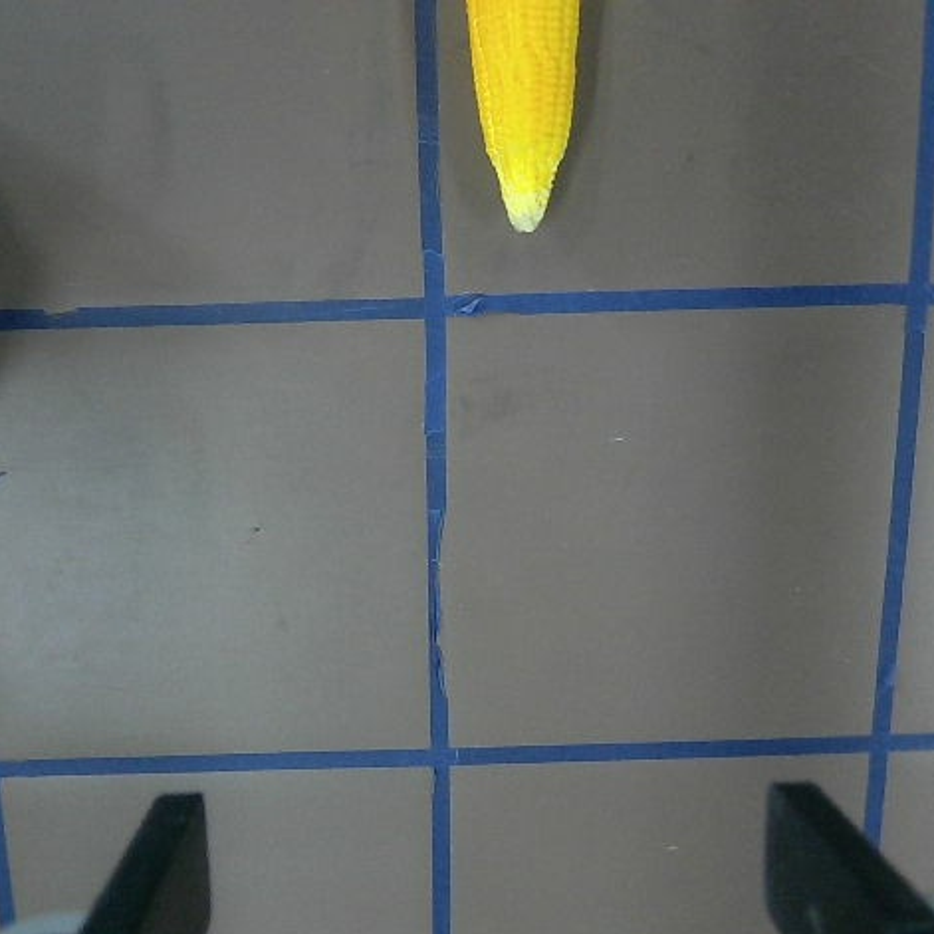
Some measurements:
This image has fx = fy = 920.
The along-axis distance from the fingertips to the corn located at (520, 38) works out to 24.7 centimetres.
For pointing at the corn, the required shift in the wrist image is up.
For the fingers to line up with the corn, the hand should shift 3.1 centimetres to the right.
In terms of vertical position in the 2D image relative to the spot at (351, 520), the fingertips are further down.
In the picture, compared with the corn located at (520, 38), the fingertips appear lower.
